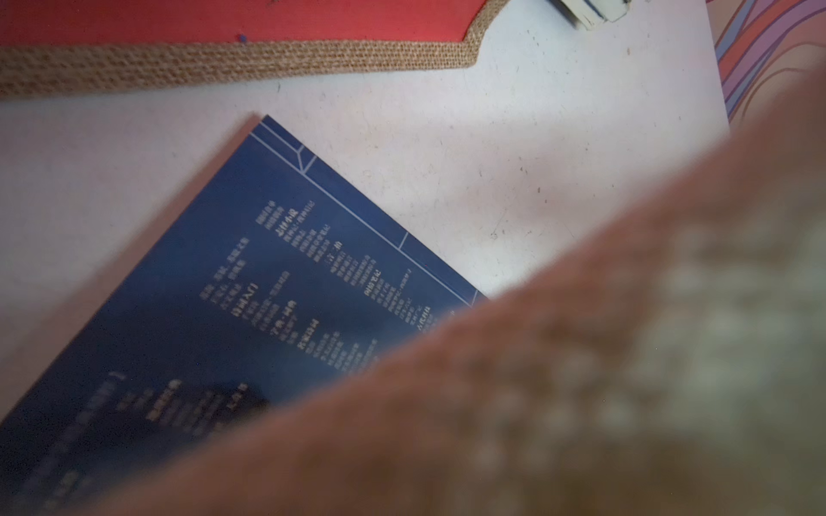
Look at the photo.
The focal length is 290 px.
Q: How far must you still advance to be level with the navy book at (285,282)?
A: 28mm
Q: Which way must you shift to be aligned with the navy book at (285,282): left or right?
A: left
